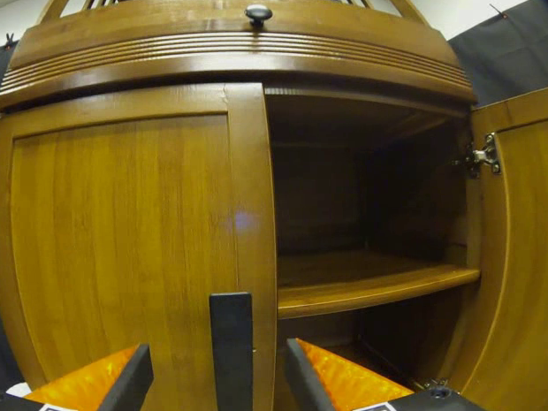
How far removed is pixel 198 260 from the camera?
201mm

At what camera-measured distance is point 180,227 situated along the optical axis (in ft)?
0.659

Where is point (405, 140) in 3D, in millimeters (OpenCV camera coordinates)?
(247, -134, 474)

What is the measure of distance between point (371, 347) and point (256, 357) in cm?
46.7

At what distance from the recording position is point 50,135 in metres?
0.186

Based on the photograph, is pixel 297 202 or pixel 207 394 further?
pixel 297 202

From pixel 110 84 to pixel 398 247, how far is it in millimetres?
532

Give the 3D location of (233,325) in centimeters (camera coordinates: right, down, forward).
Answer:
(-2.6, 10.0, 18.8)

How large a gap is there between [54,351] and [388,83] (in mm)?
457

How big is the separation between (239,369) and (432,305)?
362mm

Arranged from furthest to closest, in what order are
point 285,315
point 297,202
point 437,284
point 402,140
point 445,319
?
point 297,202, point 402,140, point 445,319, point 437,284, point 285,315

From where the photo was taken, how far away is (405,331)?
0.447 meters

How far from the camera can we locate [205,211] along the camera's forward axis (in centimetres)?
20.5

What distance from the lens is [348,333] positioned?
2.009 feet

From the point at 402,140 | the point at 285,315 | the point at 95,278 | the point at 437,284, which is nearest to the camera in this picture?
the point at 95,278

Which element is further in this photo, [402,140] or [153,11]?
[402,140]

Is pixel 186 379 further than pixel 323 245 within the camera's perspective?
No

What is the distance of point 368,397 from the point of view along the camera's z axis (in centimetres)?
8.2

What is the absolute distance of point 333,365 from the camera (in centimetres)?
11.4

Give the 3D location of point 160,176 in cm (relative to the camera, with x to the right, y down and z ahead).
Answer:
(-8.6, -2.6, 20.2)

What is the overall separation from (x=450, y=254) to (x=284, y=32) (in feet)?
1.297

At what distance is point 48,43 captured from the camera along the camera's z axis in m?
0.186

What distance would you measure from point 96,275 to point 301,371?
6.90 inches
